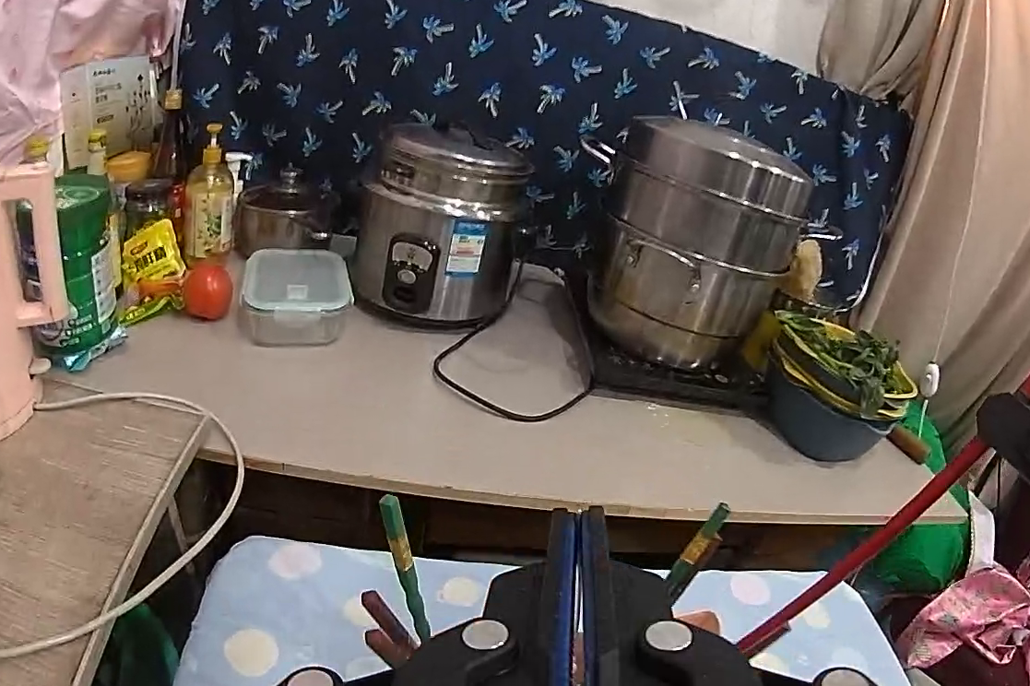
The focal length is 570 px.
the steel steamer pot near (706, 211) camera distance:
669 mm.
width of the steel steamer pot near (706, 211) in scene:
264 mm.
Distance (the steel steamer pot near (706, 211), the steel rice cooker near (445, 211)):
331 mm.
